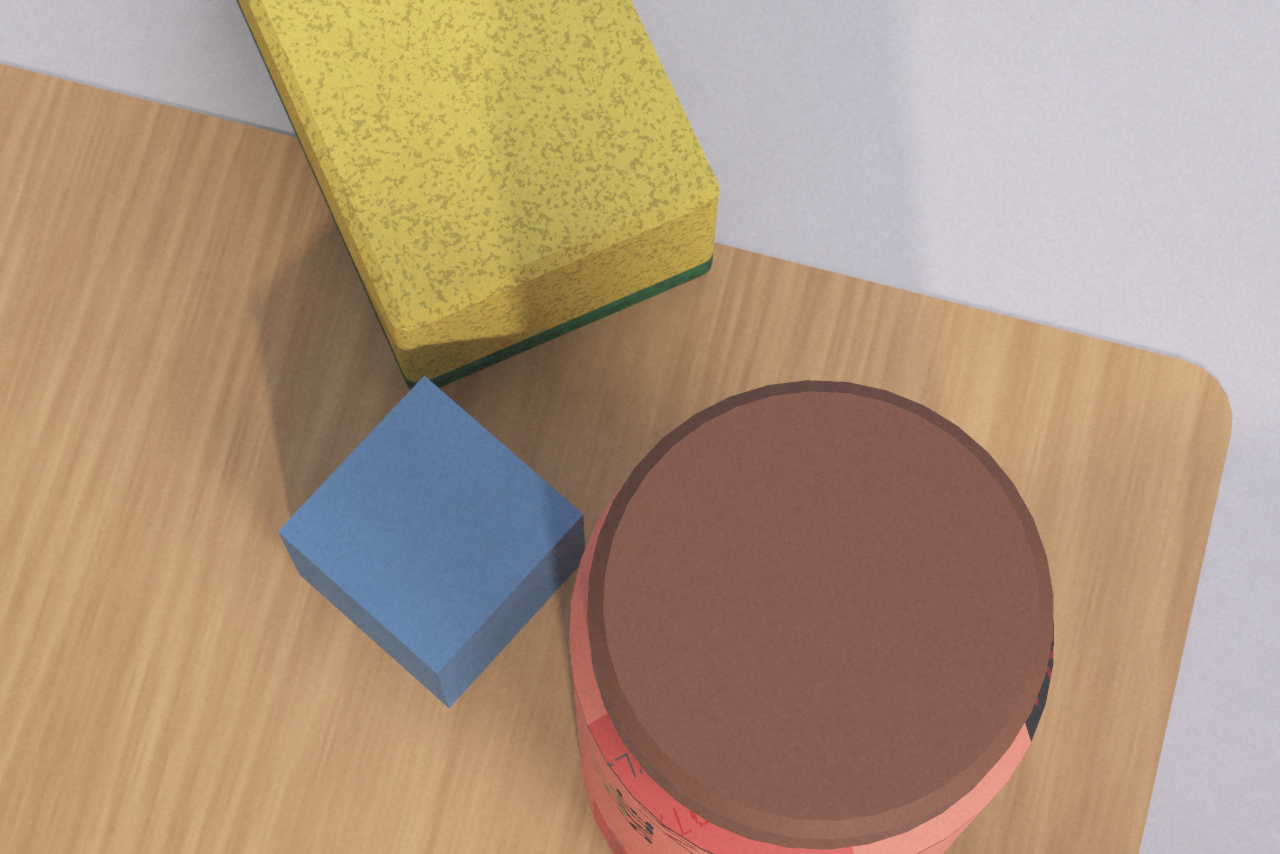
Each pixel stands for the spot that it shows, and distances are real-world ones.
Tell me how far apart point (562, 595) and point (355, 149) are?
8.1cm

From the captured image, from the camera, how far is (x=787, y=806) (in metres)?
0.372

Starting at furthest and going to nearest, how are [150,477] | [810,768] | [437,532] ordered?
[150,477]
[437,532]
[810,768]

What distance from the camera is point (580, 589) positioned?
15.68 inches

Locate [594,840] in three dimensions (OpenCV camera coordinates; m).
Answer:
(-0.007, 0.066, 0.494)

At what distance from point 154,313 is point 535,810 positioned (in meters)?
0.105

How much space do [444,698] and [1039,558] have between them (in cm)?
13.9

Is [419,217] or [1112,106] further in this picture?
[1112,106]

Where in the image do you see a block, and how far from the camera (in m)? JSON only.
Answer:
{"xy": [436, 541], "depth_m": 0.472}

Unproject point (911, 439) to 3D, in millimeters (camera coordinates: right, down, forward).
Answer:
(34, 2, 384)

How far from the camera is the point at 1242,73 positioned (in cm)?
52.8

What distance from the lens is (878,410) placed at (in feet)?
1.262

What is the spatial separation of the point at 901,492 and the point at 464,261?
115mm

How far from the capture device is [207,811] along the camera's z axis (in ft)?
1.622

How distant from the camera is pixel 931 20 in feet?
1.738

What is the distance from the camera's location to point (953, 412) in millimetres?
512

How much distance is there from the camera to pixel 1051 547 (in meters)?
0.506
